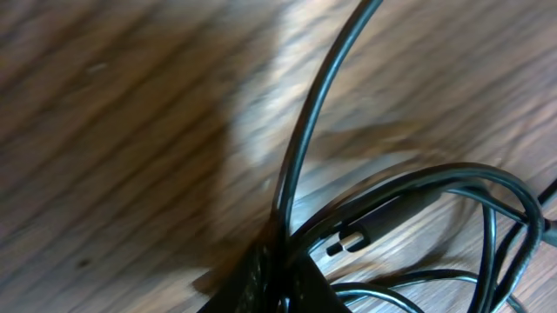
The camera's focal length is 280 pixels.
From where this photo was taken, how far away is the spot at pixel (452, 58)?
1) 0.091 metres
2) 0.136 metres

1

depth of the spot at pixel (265, 29)
1) 0.034 metres
2) 0.140 metres
3) 0.017 metres
4) 0.069 metres

4

Depth reading at the spot at pixel (273, 21)?
1) 0.024 metres
2) 0.014 metres
3) 0.040 metres
4) 0.069 metres

4

what depth is the spot at pixel (291, 158) at
1) 0.182 metres
2) 0.040 metres
3) 0.387 metres
4) 0.086 metres

4

How far back from the lens is the spot at pixel (389, 55)?
1) 0.083 metres
2) 0.138 metres

1

What's the range from the camera to the spot at pixel (282, 15)?
1) 0.042 metres
2) 0.069 metres
3) 0.026 metres

2

How distant is the spot at pixel (273, 21) from the spot at pixel (291, 158)?
1) 0.038 metres
2) 0.018 metres
3) 0.004 metres
4) 0.009 metres

1

